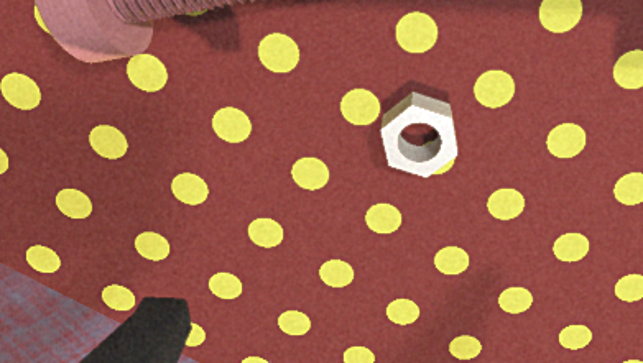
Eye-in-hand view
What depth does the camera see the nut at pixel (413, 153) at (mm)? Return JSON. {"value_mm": 173}
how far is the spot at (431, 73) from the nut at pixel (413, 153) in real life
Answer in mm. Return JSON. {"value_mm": 23}
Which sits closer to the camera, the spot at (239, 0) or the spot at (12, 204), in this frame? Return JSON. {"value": "spot at (239, 0)"}
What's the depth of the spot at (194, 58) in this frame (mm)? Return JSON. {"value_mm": 175}
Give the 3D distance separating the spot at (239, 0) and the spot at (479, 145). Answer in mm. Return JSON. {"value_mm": 78}
